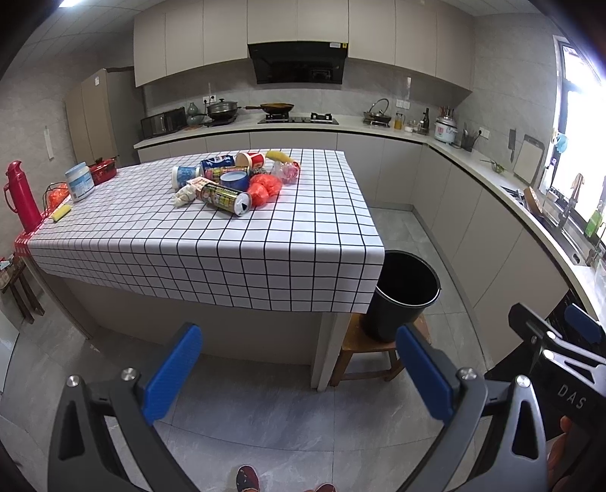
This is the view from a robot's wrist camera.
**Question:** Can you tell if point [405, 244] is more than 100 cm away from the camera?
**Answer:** Yes.

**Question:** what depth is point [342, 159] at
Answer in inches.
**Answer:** Approximately 32.3 in.

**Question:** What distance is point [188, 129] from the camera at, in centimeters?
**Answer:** Approximately 201.6 cm.

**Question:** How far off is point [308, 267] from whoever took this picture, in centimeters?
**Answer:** Approximately 43.6 cm.

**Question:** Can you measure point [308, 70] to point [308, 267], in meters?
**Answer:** Approximately 2.288 m.

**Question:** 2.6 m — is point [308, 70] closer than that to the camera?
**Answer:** Yes.

